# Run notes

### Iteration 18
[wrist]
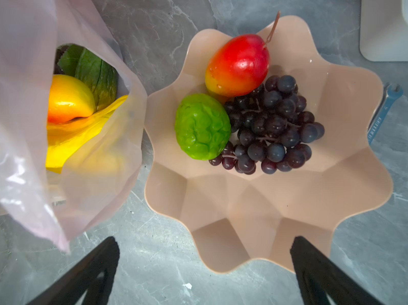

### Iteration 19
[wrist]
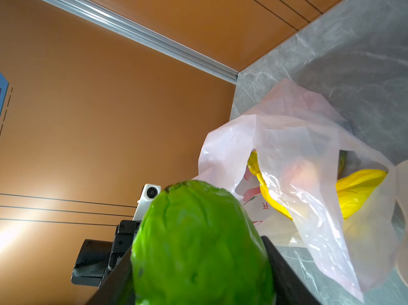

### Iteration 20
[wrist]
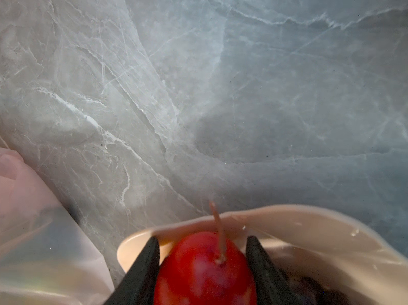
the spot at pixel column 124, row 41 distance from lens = 16.4 cm
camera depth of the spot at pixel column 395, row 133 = 10.1 cm
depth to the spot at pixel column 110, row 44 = 17.0 cm
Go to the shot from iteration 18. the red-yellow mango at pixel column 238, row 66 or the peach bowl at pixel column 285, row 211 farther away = the peach bowl
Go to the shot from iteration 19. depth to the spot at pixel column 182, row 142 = 75.1 cm
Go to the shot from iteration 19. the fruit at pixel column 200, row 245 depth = 6.5 cm
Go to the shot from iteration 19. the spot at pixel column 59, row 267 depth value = 62.2 cm
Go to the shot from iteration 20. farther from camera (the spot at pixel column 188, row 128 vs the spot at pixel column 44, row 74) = the spot at pixel column 44, row 74
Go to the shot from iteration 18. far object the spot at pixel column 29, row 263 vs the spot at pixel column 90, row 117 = the spot at pixel column 29, row 263
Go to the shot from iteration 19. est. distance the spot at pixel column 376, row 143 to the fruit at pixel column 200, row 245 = 34.4 cm
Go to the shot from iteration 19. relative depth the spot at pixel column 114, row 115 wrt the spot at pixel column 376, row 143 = 39.0 cm
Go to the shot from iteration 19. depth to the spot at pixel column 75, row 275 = 30.1 cm
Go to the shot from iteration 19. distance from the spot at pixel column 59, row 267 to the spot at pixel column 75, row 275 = 46.9 cm
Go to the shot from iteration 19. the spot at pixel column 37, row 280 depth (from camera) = 60.3 cm
